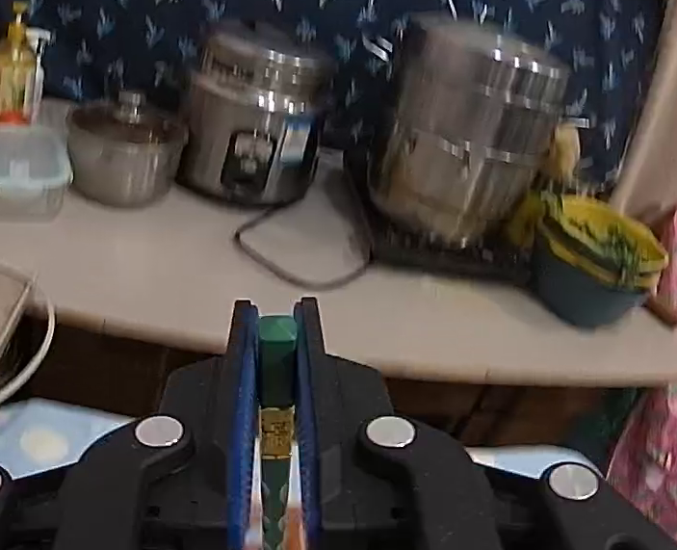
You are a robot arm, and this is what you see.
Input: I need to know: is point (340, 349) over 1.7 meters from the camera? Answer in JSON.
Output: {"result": false}
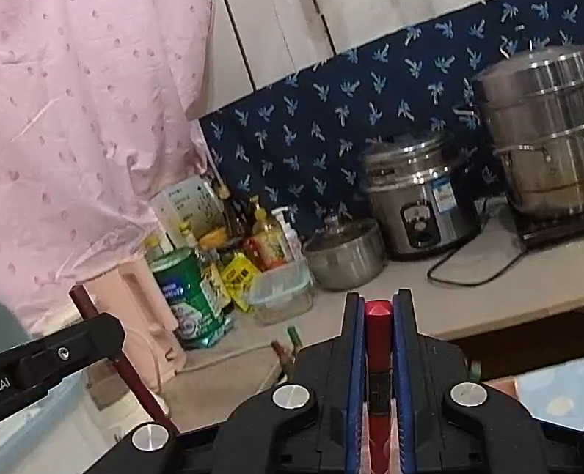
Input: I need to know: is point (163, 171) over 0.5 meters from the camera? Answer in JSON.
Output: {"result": true}
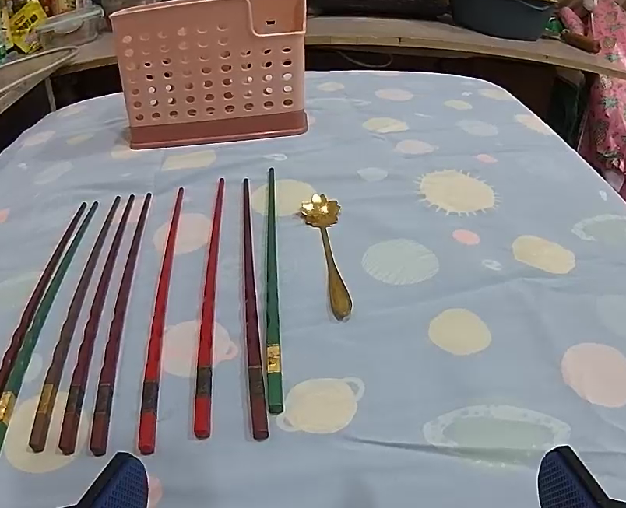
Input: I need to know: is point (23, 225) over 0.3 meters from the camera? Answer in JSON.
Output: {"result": true}
